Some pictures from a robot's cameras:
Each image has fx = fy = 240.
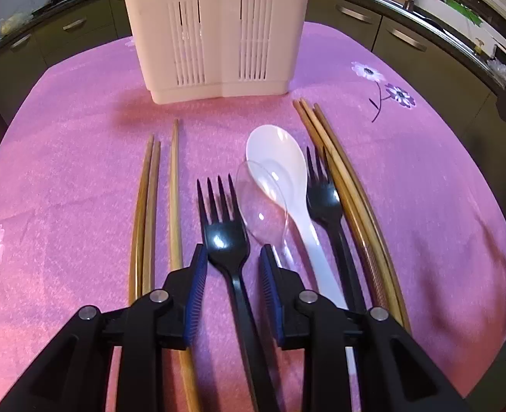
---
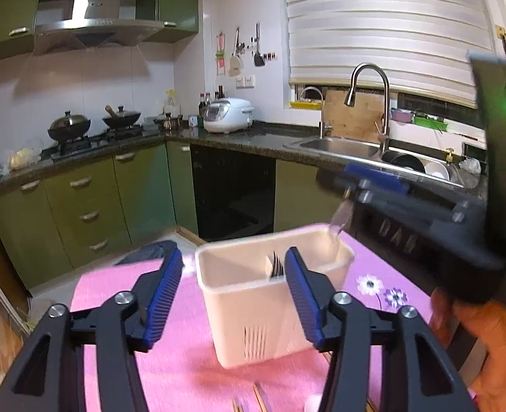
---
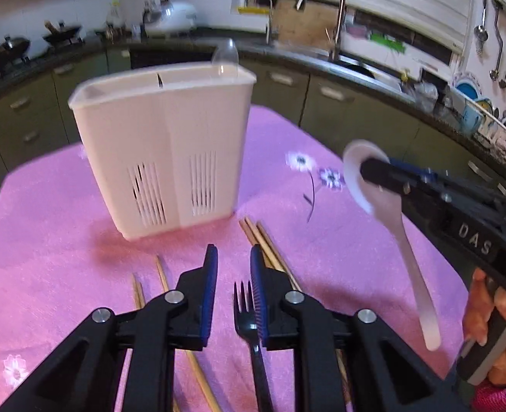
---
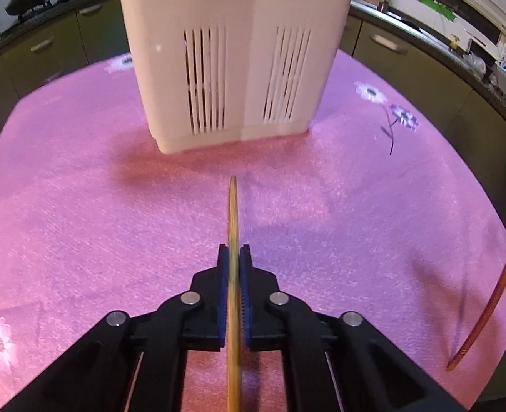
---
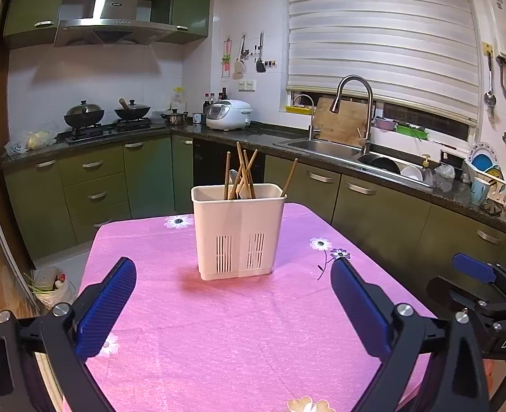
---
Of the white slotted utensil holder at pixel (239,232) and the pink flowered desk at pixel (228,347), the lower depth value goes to the pink flowered desk.
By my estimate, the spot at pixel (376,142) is 1.284 metres from the camera.
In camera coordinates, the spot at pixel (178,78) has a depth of 2.088 metres.
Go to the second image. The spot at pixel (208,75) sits 1.716 metres from the camera.
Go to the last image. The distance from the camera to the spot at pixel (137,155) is 1.509 metres.
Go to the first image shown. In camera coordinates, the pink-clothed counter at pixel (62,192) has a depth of 0.139 metres.
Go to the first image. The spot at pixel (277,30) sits 0.147 metres from the camera.
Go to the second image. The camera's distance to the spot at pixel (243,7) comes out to 1.341 metres.
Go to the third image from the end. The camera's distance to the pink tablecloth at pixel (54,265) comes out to 0.184 metres.
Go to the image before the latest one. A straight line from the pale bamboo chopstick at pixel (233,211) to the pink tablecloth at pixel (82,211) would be 0.110 metres long.
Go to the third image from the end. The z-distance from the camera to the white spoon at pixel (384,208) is 0.142 metres.
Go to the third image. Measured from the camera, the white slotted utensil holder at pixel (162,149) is 0.170 metres away.
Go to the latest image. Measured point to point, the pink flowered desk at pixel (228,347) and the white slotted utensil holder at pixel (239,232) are 0.175 metres apart.
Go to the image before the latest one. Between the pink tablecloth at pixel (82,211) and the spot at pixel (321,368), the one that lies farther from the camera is the pink tablecloth at pixel (82,211).
